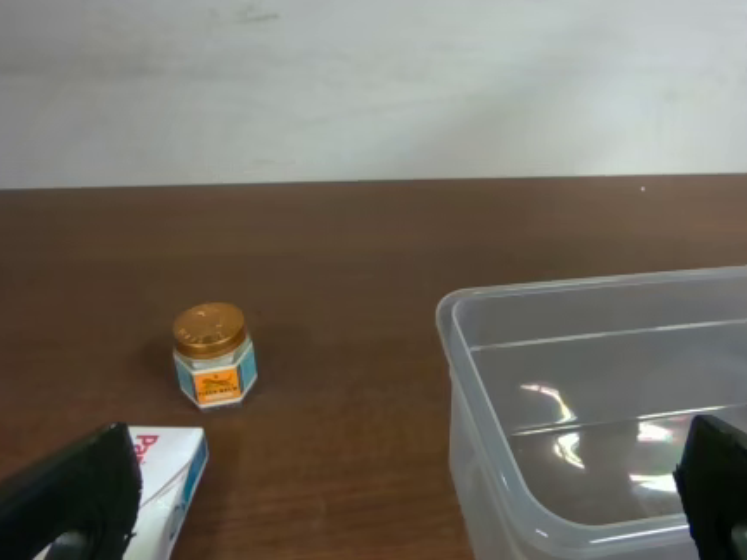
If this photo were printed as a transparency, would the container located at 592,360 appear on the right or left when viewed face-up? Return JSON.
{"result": "right"}
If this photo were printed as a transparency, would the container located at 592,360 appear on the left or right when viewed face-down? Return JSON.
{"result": "left"}
